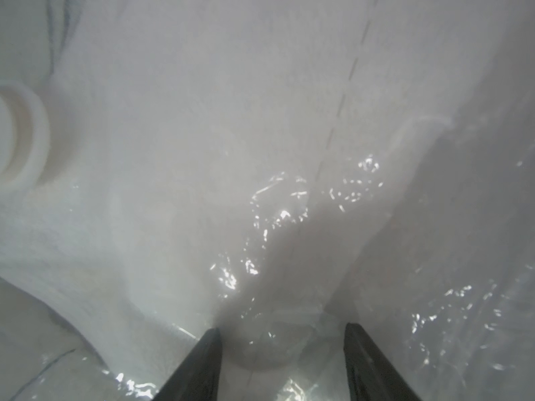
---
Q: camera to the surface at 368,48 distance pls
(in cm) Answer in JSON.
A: {"answer_cm": 8.2}
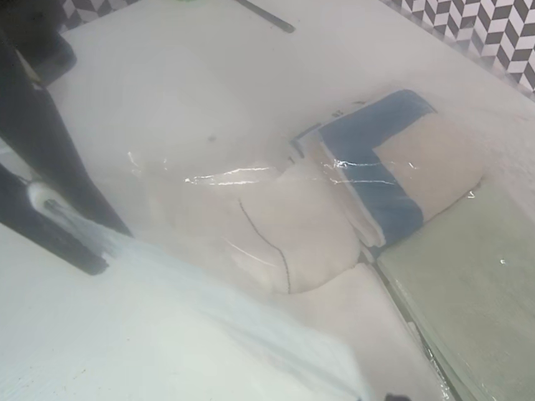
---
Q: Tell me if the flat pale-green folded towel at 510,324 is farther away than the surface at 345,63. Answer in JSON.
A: {"answer": false}
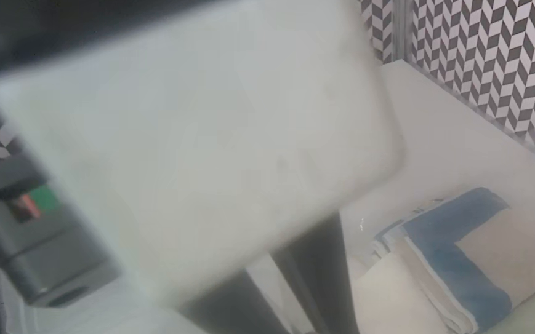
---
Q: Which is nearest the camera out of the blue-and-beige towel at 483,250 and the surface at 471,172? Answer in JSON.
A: {"answer": "blue-and-beige towel at 483,250"}
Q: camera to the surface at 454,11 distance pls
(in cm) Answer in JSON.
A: {"answer_cm": 68.1}
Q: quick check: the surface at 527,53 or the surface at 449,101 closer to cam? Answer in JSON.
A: {"answer": "surface at 527,53"}
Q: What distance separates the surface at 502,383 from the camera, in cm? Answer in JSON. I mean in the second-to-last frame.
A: {"answer_cm": 35.5}
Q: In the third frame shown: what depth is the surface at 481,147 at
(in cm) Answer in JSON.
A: {"answer_cm": 63.4}
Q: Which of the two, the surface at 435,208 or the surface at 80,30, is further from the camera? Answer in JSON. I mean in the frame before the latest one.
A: {"answer": "surface at 80,30"}
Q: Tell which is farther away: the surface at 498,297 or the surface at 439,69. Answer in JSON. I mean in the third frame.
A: {"answer": "surface at 439,69"}
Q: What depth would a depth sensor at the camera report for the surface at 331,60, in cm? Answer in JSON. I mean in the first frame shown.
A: {"answer_cm": 8.2}
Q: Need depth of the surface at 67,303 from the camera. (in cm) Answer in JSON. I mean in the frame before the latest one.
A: {"answer_cm": 44.4}
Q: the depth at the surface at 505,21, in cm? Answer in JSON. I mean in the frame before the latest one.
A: {"answer_cm": 51.1}
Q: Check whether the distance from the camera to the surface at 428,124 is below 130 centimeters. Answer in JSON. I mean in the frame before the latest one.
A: {"answer": true}
